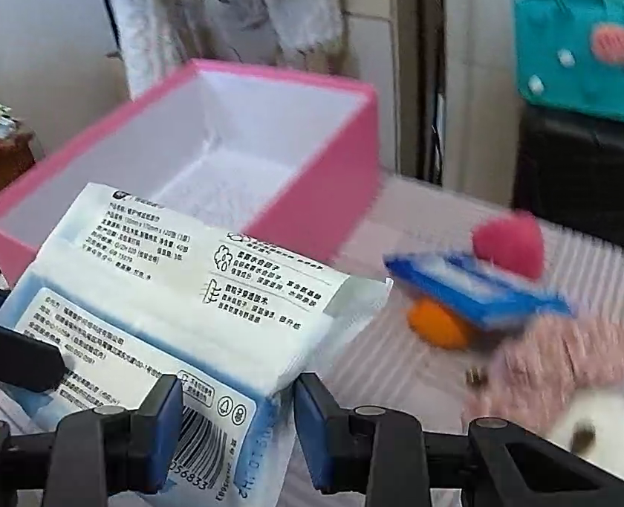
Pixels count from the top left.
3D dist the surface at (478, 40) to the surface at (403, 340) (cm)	90.6
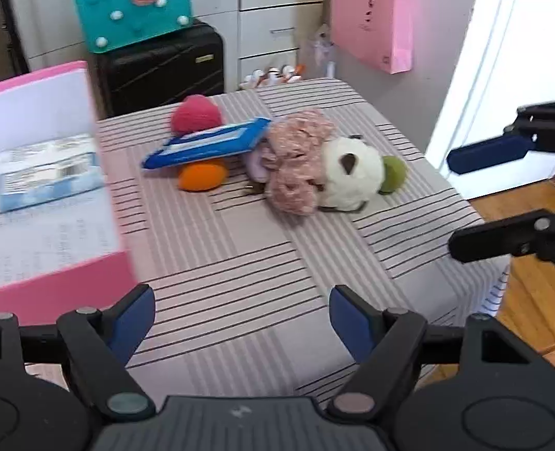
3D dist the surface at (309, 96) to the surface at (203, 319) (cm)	37.3
